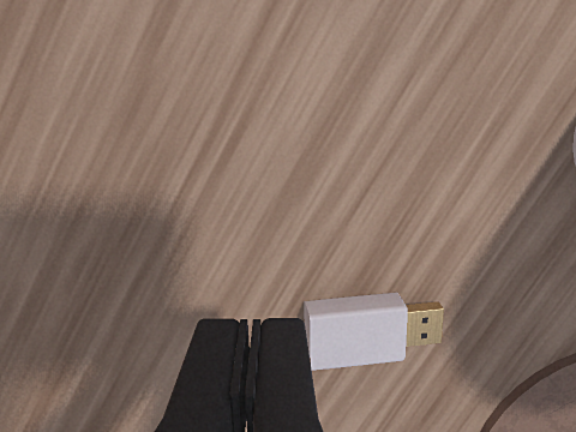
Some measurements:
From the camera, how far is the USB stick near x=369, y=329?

18.8cm

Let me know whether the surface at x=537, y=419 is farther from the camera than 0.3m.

No

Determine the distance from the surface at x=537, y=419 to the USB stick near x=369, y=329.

7.6cm

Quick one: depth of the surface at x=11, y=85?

15.9cm

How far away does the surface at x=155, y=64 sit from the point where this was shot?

16.2cm

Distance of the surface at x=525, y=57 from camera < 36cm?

Yes

